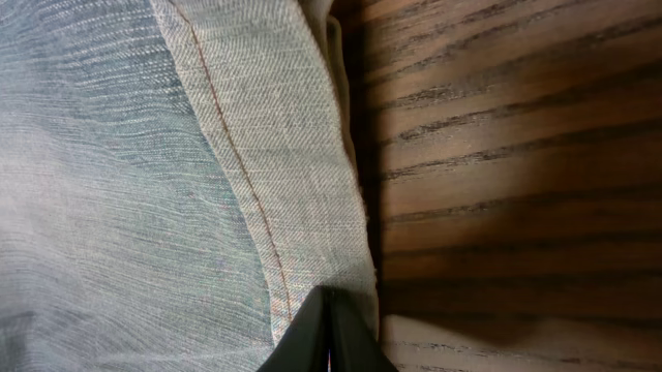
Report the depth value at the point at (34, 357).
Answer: 21.9 cm
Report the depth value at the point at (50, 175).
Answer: 15.7 cm
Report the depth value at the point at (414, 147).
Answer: 8.3 cm
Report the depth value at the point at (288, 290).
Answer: 10.5 cm
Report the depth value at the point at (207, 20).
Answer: 8.6 cm
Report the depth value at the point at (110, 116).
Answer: 12.1 cm
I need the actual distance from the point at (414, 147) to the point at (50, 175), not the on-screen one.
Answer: 17.0 cm
